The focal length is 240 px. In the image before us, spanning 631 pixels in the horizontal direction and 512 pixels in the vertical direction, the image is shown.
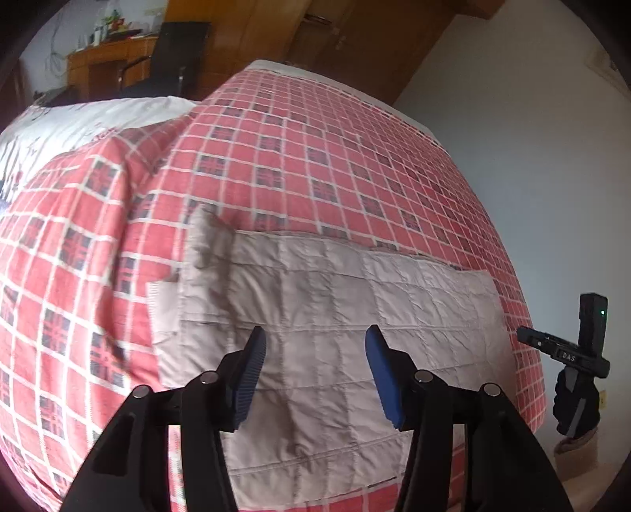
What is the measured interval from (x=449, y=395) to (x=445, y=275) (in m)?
0.328

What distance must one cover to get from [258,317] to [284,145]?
0.345m

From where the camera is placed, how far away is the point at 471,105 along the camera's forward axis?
1196 mm

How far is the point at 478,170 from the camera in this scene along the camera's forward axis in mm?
1189

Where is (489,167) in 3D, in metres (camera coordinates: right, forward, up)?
(1.057, 1.108, 0.619)

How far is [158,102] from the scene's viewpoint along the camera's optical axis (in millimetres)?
817

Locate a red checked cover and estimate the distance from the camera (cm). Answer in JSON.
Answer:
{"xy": [316, 158], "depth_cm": 43.0}

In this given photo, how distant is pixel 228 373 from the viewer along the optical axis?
8.1 cm

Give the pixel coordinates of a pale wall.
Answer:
[532, 138]

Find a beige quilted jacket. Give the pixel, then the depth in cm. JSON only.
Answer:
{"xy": [331, 307], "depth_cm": 24.1}

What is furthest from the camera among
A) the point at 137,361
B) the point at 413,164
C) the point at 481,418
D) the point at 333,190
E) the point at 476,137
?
the point at 476,137

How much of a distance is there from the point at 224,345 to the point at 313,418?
0.097 meters

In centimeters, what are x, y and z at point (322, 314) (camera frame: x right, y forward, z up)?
(0.6, 23.5, -4.5)

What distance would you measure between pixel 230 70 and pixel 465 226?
1939 millimetres

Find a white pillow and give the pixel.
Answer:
(79,118)

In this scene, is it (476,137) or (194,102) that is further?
(476,137)

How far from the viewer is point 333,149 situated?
47.4cm

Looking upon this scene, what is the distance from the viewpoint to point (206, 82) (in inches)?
53.51

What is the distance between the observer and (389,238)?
392mm

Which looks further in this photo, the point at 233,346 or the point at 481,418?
the point at 233,346

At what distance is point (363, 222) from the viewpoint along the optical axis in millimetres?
386
